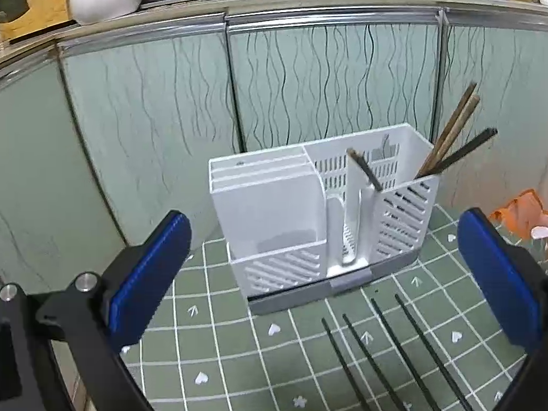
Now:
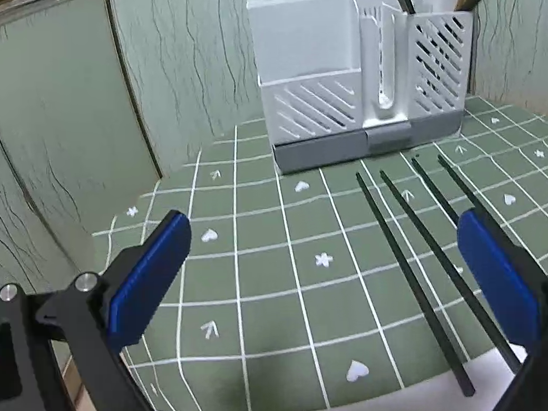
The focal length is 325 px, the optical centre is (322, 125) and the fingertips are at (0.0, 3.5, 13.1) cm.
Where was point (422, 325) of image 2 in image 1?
out of view
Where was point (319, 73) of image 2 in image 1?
[287, 247]
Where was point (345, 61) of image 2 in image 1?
[311, 227]
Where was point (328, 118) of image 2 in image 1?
[295, 275]
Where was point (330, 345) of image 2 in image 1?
out of view
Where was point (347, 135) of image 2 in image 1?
[312, 286]
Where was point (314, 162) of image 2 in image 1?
[283, 306]
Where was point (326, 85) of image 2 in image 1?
[294, 254]
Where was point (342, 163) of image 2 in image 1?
[308, 303]
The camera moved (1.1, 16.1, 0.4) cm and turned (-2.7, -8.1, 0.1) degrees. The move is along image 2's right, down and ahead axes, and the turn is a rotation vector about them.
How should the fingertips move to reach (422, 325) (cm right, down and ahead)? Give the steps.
Same point in image 1: out of view, so can't triangulate
Estimated depth ≈ 19.0 cm
Right of the camera ≈ 7.1 cm
Down from the camera ≈ 14.2 cm
Offset = (right, down, depth) - fingertips = (7.1, 14.2, 19.0) - (0.0, 3.5, 13.1) = (7.1, 10.7, 5.9) cm
Between the fingers? no
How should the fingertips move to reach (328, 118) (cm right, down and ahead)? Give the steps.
Same point in image 1: (295, 275)
Lens distortion: too large to triangulate
Estimated depth ≈ 34.3 cm
Right of the camera = (x - centre x) * depth / focal length = (328 - 322) * 34.3 / 325 = 0.6 cm
Down from the camera = (y - centre y) * depth / focal length = (118 - 125) * 34.3 / 325 = -0.7 cm
Offset = (right, down, depth) - fingertips = (0.6, -0.7, 34.3) - (0.0, 3.5, 13.1) = (0.6, -4.2, 21.2) cm
Between the fingers? no
